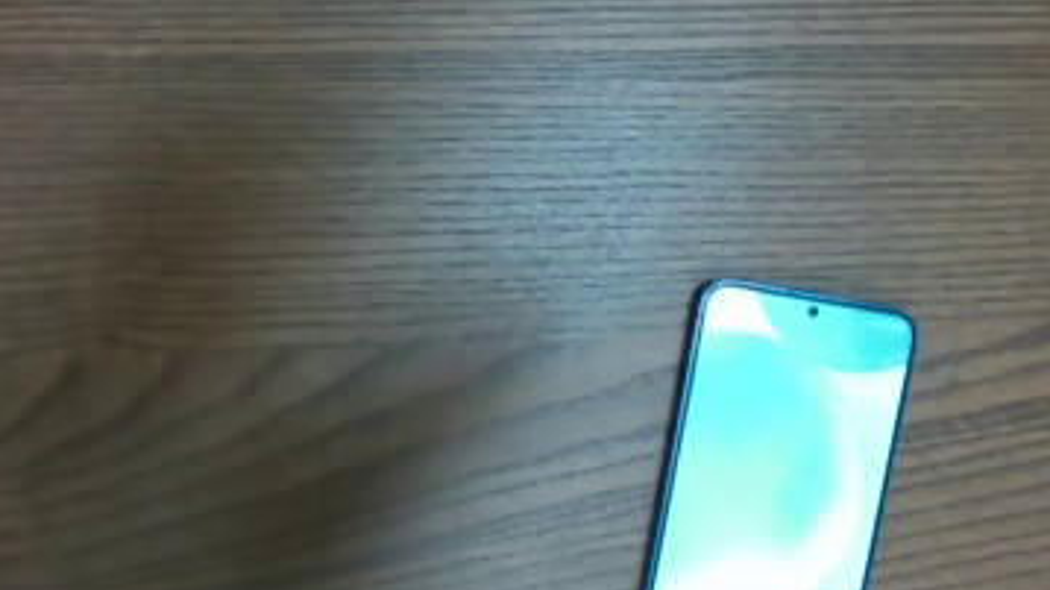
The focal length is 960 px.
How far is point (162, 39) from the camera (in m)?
0.282
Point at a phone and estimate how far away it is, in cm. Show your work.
Location: (802, 356)
Endpoints: (662, 507), (872, 547)
Size in pixels = √((872 − 662)² + (547 − 507)²) = 214 px
Real size ≈ 7.4 cm
Distance = focal length × real size ÷ size in pixels = 960 × 7.4 ÷ 214 = 33.2 cm
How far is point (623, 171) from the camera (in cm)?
30.5
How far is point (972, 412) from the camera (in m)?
0.330
